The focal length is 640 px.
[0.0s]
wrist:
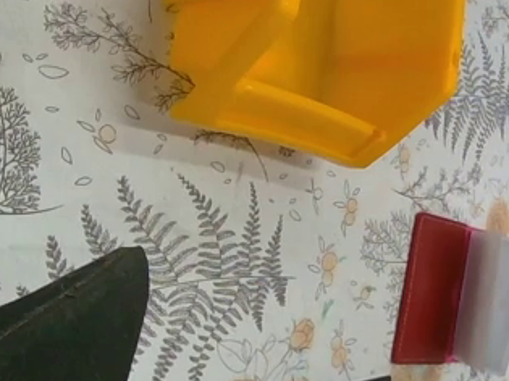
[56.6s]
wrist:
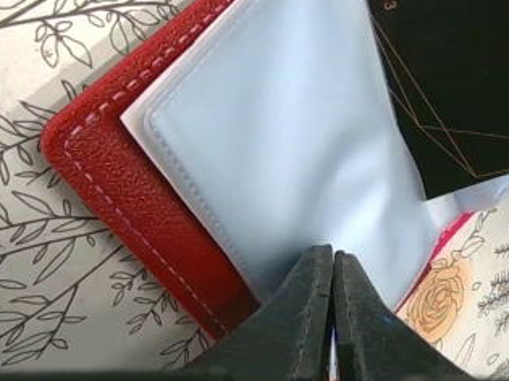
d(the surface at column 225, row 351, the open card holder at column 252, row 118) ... 2 in
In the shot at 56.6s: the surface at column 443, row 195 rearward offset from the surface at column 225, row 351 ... 3 in
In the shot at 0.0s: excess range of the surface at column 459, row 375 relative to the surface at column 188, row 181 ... 7 in
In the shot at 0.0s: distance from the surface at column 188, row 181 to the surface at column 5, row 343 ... 8 in
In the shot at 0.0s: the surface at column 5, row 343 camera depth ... 4 in
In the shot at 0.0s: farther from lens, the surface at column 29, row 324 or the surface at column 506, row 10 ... the surface at column 506, row 10
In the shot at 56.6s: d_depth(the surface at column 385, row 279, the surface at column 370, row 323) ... 3 in
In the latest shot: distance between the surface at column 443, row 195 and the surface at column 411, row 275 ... 1 in
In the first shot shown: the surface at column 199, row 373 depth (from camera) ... 12 in
